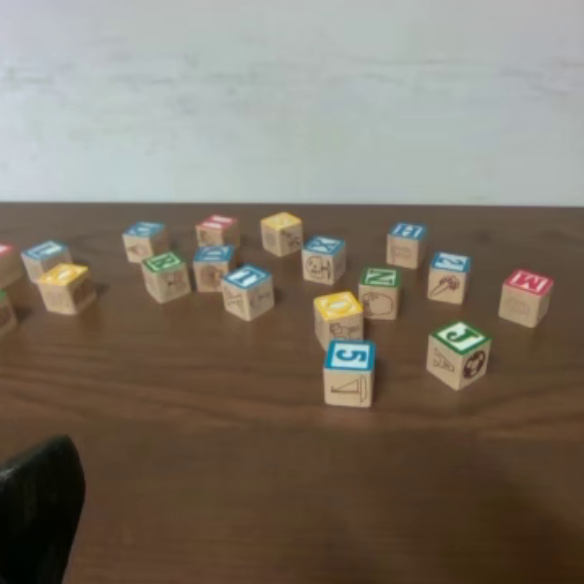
> Before I do anything, I need to know how wide the blue-lettered cube at pixel (323, 253) is.
A: 2 centimeters
B: 4 centimeters
B
> is the block at pixel (461, 346) thinner than 3 centimeters across
A: Yes
B: No
B
> Which sits in front relative to the camera, the block at pixel (461, 346) or the blue-lettered cube at pixel (323, 253)?
A: the blue-lettered cube
B: the block
B
> Not the pixel distance, the real one: how far is the block at pixel (461, 346) from the blue-lettered cube at pixel (323, 253)?
A: 24 centimeters
B: 16 centimeters
B
